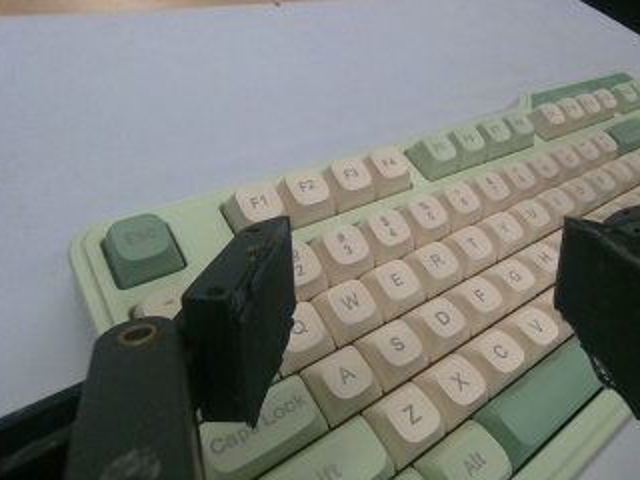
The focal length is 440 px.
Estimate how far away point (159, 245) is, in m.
0.128
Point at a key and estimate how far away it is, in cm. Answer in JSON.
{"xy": [345, 387], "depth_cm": 11.9}
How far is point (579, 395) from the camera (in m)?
0.139
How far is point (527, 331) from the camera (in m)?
0.146
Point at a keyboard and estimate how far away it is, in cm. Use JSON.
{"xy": [437, 385], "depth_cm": 12.7}
